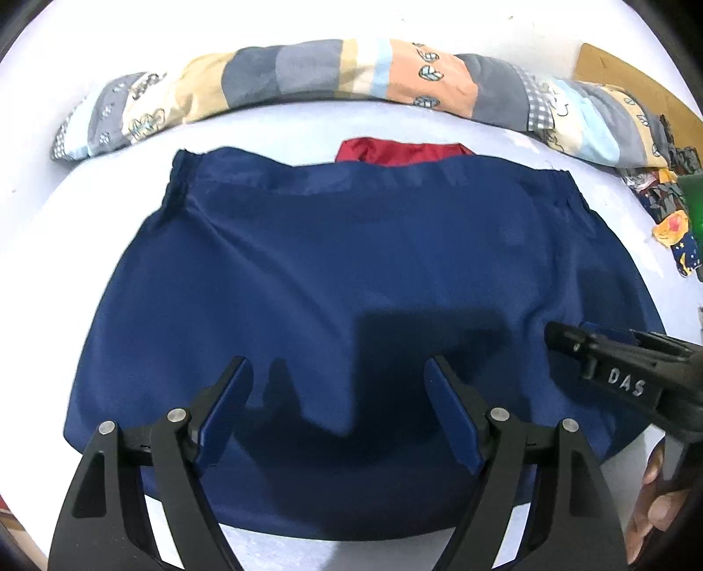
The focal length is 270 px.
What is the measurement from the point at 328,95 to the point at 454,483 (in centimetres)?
55.2

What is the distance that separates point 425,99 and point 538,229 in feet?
1.14

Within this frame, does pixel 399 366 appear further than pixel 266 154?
No

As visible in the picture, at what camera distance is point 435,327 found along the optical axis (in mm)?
147

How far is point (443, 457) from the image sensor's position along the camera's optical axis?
4.12 inches

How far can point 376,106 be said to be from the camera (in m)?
0.40

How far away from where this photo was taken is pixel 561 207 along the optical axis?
0.714 feet

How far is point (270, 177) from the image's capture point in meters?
0.22

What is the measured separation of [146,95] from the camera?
1.141 feet

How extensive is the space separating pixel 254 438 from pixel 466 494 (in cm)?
11.0

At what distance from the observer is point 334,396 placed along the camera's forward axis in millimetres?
127

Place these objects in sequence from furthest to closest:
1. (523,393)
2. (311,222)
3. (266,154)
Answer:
(266,154)
(311,222)
(523,393)

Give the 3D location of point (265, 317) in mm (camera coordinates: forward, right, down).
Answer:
(154, -43, 17)

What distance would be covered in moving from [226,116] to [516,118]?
0.56 metres

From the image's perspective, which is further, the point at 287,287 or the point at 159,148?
the point at 159,148

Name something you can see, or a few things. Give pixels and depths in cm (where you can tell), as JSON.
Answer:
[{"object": "red garment", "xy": [395, 151], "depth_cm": 26.8}, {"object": "rolled patchwork quilt", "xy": [307, 70], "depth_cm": 35.0}, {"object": "pale blue bed sheet", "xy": [88, 245]}, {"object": "large navy blue garment", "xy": [351, 245], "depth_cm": 18.7}]

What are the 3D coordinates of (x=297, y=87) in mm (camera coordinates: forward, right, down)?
(377, -73, -356)

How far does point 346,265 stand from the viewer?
0.580 feet
